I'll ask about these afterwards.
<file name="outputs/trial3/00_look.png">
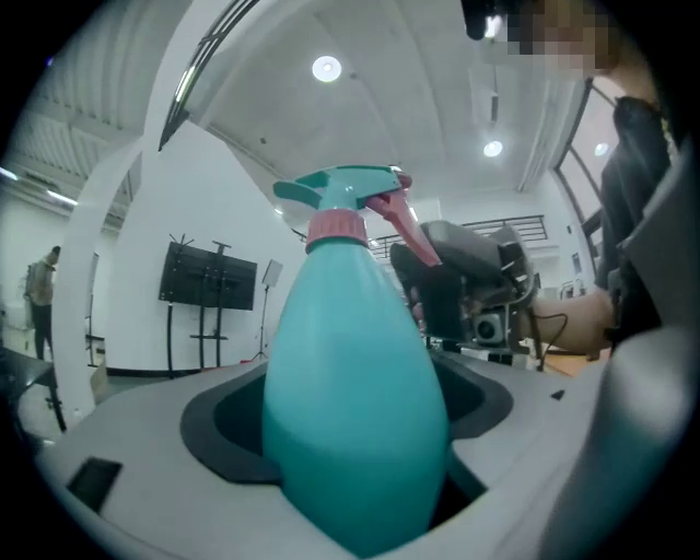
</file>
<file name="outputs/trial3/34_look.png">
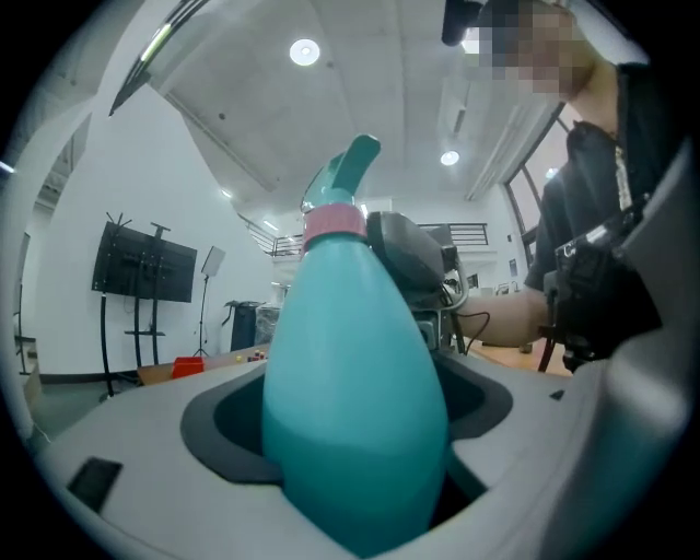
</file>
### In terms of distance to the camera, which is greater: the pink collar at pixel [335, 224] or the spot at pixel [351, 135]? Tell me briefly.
The spot at pixel [351, 135], I'd say.

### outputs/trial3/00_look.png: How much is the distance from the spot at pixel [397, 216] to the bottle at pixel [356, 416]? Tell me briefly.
~12.2 centimeters

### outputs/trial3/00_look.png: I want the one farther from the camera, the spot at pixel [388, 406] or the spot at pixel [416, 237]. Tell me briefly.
My answer is the spot at pixel [416, 237].

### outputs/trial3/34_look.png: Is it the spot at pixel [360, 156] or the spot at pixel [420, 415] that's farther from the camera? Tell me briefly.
The more distant is the spot at pixel [360, 156].

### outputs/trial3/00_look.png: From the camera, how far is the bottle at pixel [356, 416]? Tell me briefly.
Depth: 3.7 centimeters.

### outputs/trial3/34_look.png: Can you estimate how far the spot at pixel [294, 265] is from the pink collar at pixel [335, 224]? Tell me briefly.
Best guess: 451.9 centimeters.

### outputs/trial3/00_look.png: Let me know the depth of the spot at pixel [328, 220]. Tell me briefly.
7.6 centimeters or so.

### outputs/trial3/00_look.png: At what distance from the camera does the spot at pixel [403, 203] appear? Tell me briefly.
12.3 centimeters or so.

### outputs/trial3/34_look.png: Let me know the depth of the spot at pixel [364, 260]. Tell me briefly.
6.5 centimeters.

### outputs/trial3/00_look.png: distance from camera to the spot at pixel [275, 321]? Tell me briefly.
The spot at pixel [275, 321] sits about 177.8 centimeters away.

